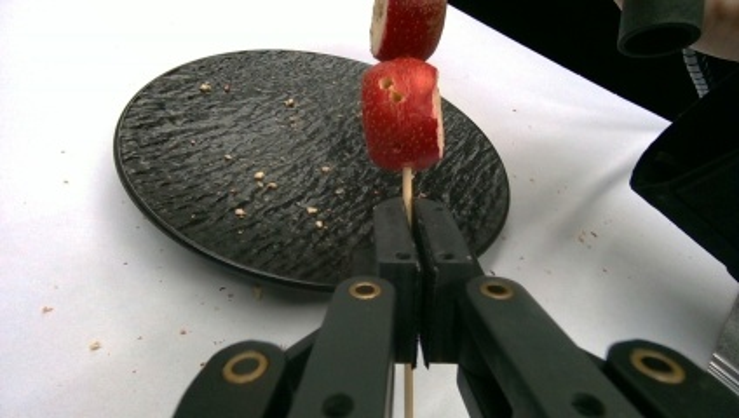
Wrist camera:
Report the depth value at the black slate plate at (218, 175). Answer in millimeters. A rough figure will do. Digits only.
184
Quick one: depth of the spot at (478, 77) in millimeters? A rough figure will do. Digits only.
385
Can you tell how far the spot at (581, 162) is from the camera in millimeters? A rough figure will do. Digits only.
304
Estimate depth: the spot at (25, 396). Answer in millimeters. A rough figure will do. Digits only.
115
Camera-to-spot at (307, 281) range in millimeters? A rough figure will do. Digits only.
139
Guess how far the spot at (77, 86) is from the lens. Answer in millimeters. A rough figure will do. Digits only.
229
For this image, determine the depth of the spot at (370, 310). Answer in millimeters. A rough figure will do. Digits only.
67
